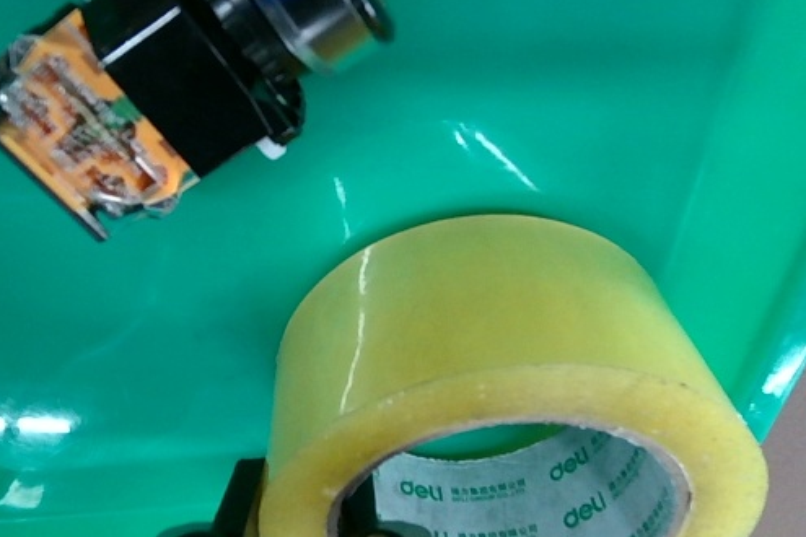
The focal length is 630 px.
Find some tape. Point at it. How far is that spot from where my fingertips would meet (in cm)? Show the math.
Where the fingertips would meet: pixel (304, 496), depth ≈ 16.4 cm
Tape: pixel (466, 332), depth ≈ 11.8 cm
Ahead = object depth − fingertip depth = 11.8 − 16.4 = -4.6 cm
Right of the fingertips ≈ 3.3 cm
Down from the fingertips ≈ -4.8 cm
Straight-line distance = √(ahead² + right² + down²) = √((-4.6)² + 3.3² + (-4.8)²) = 7.4 cm
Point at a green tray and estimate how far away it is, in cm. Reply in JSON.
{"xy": [622, 59], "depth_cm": 12.9}
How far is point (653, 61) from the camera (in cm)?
12.9
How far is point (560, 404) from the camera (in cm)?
11.4
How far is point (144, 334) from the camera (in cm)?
16.0
